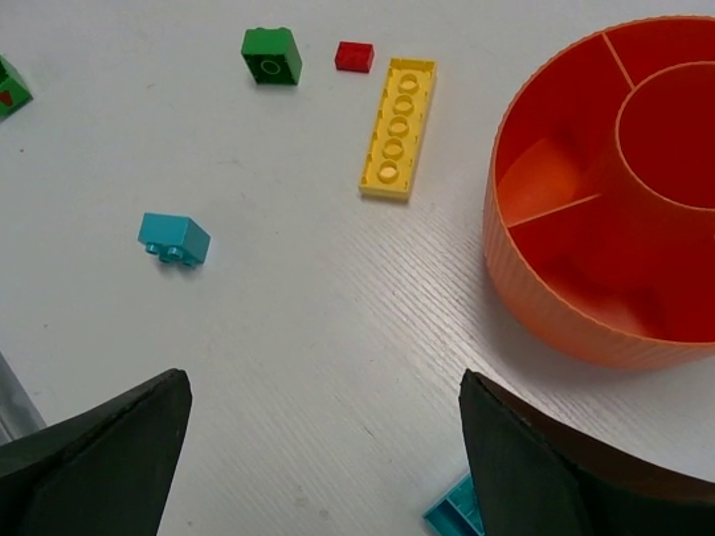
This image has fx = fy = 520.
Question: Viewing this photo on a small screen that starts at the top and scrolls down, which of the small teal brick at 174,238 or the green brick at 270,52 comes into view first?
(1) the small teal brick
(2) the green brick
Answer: (2)

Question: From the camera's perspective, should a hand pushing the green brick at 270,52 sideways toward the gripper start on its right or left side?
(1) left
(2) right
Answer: (1)

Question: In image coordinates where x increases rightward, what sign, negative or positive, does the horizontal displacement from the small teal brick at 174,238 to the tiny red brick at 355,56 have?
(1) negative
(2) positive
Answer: (2)

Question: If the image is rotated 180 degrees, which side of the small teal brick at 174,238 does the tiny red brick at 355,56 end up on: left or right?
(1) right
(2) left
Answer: (2)

